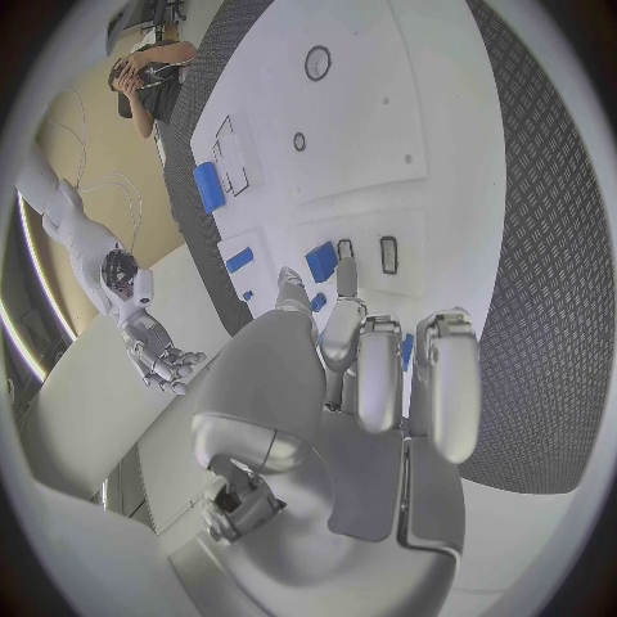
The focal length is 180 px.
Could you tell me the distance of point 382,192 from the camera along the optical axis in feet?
0.33

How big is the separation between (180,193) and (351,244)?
49.2 centimetres

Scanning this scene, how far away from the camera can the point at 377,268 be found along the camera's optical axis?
128mm

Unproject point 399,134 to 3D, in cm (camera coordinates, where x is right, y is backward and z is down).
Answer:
(5.0, -7.2, -8.2)

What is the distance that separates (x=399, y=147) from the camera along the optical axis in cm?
7.6

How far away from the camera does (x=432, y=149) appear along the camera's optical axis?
0.07m

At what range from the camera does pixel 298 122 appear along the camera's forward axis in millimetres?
103

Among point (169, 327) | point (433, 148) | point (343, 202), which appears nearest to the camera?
point (433, 148)

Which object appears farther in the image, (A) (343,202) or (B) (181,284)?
(B) (181,284)

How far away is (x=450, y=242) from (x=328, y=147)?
97 mm

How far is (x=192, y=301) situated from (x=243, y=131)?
149.9cm

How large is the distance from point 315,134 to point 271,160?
2.24 inches

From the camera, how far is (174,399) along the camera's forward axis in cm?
126.2

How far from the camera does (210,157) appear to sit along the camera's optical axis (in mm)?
195

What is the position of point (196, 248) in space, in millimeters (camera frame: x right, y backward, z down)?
(-359, -461, -159)

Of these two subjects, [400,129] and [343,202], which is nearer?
[400,129]

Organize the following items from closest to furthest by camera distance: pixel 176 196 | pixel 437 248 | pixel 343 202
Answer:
pixel 437 248
pixel 343 202
pixel 176 196

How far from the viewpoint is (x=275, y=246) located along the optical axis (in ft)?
0.67

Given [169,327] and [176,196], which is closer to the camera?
[176,196]

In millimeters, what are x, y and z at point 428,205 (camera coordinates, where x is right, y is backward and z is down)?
(73, -86, -53)

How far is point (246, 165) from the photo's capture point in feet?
0.48

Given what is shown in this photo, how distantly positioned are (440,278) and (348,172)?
8.7 centimetres

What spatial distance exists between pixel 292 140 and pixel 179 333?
5.211 feet
